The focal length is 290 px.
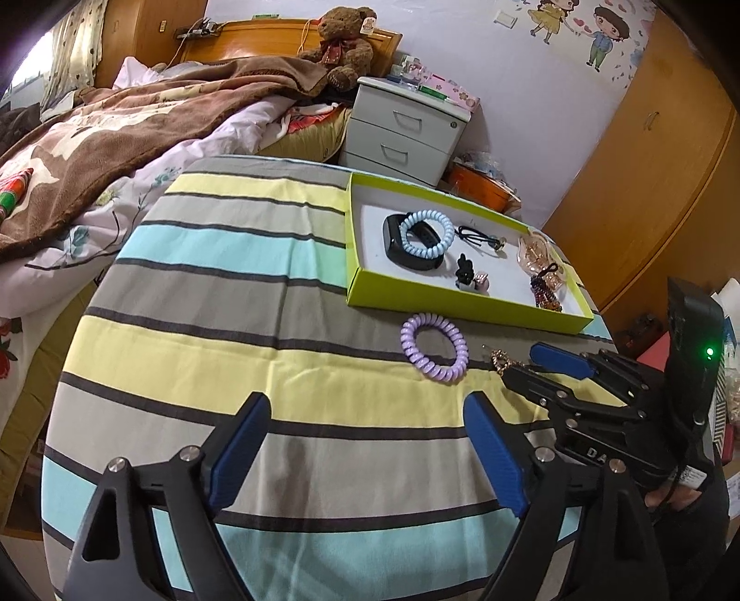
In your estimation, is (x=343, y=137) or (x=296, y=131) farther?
(x=343, y=137)

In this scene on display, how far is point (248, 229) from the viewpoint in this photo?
21.8 cm

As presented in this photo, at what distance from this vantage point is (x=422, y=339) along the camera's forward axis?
20.0 cm

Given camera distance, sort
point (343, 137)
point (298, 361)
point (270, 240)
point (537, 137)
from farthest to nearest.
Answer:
point (537, 137) > point (343, 137) > point (270, 240) > point (298, 361)

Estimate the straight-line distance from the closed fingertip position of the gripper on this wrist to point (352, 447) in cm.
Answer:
3.8

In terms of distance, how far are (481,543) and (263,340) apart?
0.606 ft

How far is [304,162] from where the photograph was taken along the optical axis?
12.62 inches

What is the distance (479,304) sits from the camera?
0.204 m

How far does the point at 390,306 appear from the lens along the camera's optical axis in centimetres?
20.2

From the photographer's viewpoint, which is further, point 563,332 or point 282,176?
point 282,176

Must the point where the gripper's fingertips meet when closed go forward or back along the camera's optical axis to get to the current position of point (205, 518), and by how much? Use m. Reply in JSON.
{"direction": "back", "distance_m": 0.083}

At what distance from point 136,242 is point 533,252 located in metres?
0.417

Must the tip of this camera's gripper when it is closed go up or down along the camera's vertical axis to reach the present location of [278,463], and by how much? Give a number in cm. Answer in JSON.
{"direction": "down", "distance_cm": 3.9}

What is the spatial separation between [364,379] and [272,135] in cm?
74.3

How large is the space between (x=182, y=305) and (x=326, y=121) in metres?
0.926

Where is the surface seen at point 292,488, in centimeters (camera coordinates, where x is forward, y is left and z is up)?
(12.1, 3.6, -8.5)

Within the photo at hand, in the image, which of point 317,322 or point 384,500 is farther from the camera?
point 317,322

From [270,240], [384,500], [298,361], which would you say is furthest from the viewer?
[270,240]

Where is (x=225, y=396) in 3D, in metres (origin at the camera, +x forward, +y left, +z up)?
(0.138, 0.077, -0.043)

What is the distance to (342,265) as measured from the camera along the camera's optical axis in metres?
0.222

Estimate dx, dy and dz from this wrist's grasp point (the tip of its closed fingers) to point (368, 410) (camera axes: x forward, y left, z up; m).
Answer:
(0.028, -0.002, -0.018)

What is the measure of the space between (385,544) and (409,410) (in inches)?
3.25

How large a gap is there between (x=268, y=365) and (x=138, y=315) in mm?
99

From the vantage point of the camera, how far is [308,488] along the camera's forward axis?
123mm

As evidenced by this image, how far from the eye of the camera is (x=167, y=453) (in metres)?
0.108

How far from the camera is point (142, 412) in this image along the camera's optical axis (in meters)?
0.114

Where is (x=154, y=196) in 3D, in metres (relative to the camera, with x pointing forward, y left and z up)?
(0.328, 0.335, 0.193)
